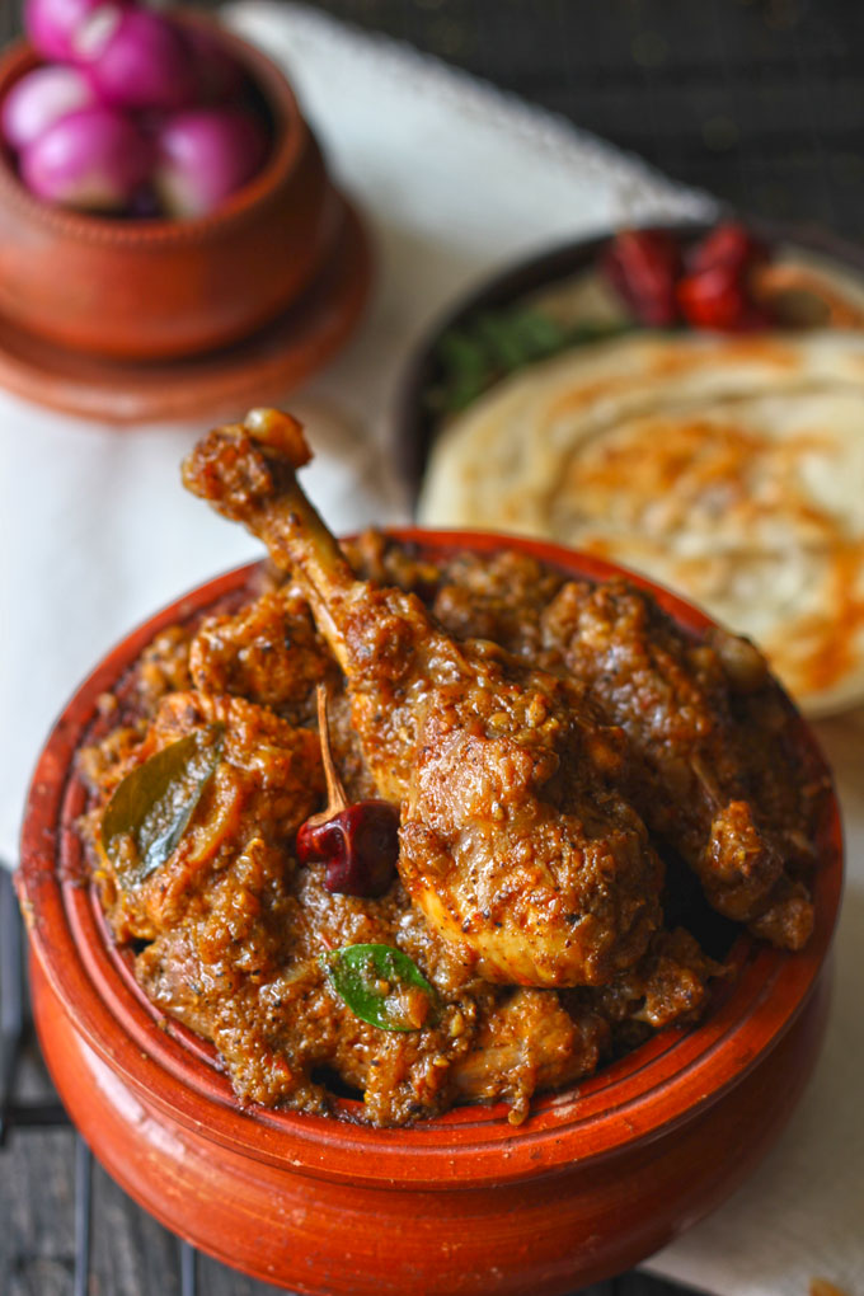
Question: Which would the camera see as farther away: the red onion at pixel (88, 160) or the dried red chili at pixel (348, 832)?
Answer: The red onion, it's more distant.

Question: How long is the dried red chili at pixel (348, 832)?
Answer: Best guess, 4.3 cm.

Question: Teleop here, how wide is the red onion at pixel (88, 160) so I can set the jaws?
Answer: About 3.1 cm, judging by the image.

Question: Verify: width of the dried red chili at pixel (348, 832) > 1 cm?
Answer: Yes

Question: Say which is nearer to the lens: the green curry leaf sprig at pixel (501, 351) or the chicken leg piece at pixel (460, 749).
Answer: The chicken leg piece sits closer.

